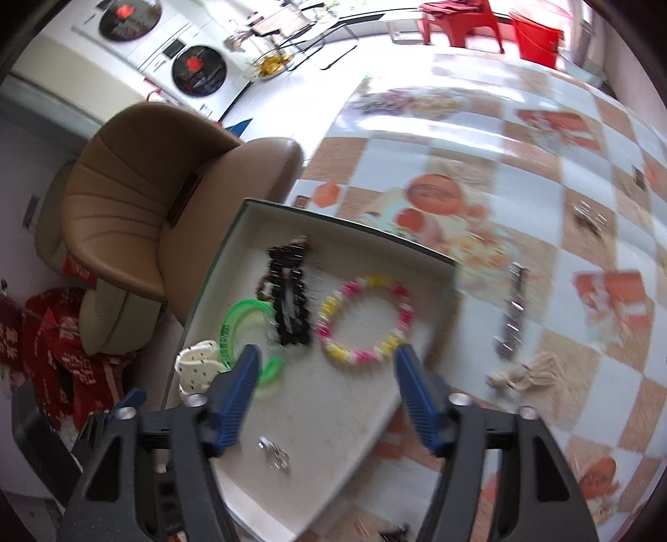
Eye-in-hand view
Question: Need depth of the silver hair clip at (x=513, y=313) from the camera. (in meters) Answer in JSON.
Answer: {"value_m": 0.145}

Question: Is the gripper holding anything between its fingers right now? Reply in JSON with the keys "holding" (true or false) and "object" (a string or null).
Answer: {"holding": false, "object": null}

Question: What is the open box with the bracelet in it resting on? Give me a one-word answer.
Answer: Table

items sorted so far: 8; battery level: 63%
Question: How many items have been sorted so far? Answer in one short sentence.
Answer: So far, 8 items have been sorted.

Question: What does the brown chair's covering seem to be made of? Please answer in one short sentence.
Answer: It looks like smooth leather or imitation leather.

